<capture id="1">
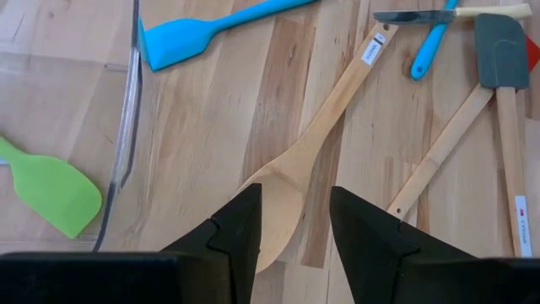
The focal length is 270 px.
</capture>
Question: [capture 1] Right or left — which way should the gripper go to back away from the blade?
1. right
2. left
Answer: 2

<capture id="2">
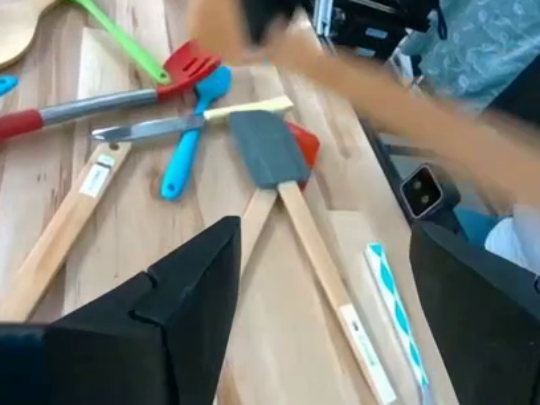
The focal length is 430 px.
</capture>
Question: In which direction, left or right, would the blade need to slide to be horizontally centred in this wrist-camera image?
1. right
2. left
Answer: 1

